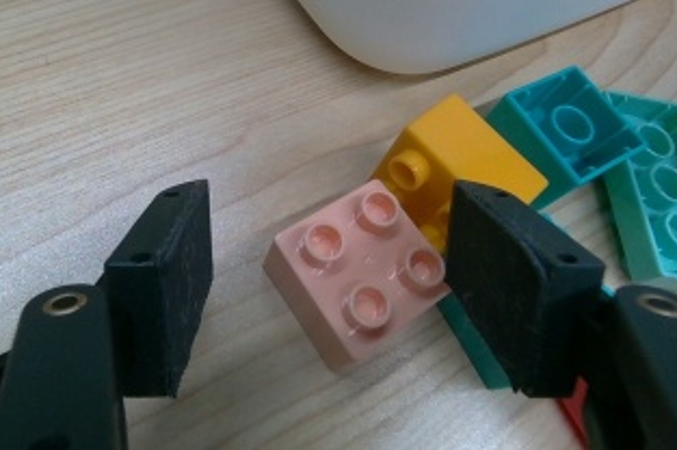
> Can you estimate how wide the pink block at (355, 269) actually is? Use a full sentence.
To grasp the pink block at (355, 269), the gripper must open about 3.5 centimetres.
> Looking at this photo, what's the depth of the pink block at (355, 269)? Use a full sentence.
The camera's distance to the pink block at (355, 269) comes out to 10.4 centimetres.
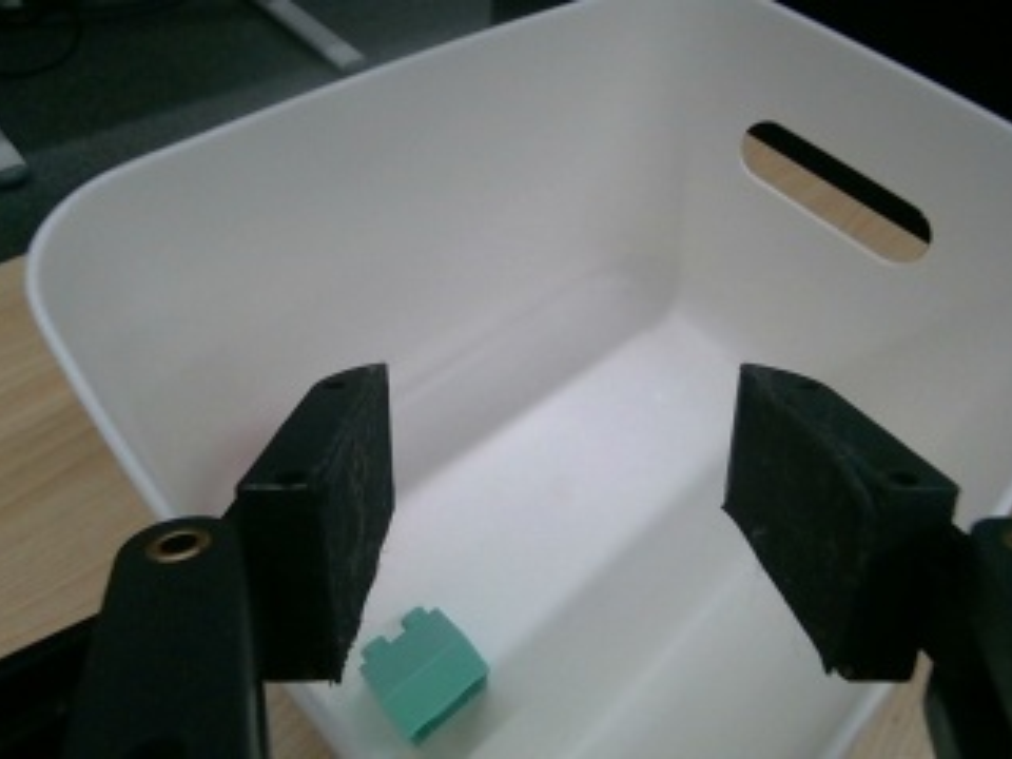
> Can you estimate how wide the teal block actually is? Use a full sentence.
To grasp the teal block, the gripper must open about 3.1 centimetres.
> Looking at this photo, what's the depth of the teal block? Use a full sentence.
The camera's distance to the teal block comes out to 21.5 centimetres.
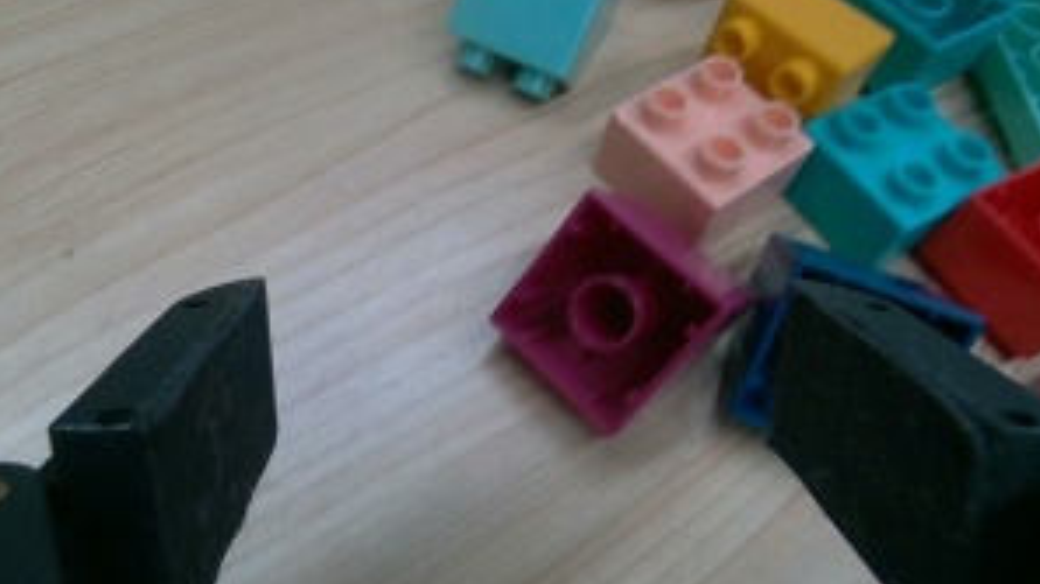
> Can you estimate how wide the teal brick at (898, 166) actually is? Use a full sentence.
To grasp the teal brick at (898, 166), the gripper must open about 3.6 centimetres.
> Looking at this photo, what's the depth of the teal brick at (898, 166)? Use a full sentence.
The camera's distance to the teal brick at (898, 166) comes out to 15.4 centimetres.
